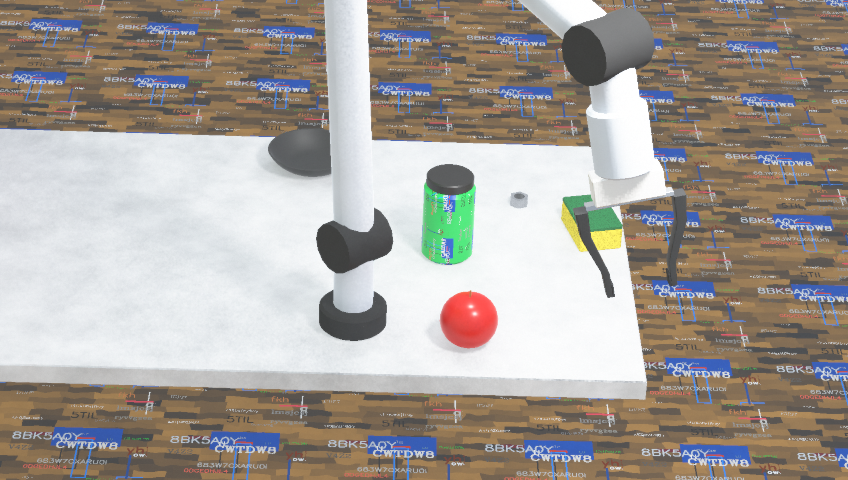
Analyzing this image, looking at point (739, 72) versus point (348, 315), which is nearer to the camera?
point (348, 315)

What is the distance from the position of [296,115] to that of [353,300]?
232.9 cm

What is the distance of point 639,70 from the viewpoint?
18.664 feet

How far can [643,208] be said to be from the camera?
16.730 ft

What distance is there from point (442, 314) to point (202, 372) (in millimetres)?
332

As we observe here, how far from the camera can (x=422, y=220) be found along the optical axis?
3323 mm

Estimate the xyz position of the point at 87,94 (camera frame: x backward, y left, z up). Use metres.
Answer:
(-5.472, 0.799, 0.346)

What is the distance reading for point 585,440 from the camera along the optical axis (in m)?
4.33

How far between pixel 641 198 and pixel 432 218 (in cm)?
69.4

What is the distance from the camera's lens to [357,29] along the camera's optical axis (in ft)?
9.68

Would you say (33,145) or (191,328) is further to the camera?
(33,145)

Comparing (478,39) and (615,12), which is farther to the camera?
(478,39)

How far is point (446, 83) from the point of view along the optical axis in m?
5.59

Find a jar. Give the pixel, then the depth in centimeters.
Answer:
[448, 214], 327.4 centimeters

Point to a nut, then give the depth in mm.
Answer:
(519, 200), 3466 mm

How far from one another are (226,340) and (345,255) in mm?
210

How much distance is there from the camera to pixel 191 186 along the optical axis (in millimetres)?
3494

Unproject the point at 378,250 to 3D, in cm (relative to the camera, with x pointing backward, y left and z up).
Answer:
(-310.0, 6.1, -1.4)

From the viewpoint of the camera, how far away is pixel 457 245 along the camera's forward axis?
10.839 ft
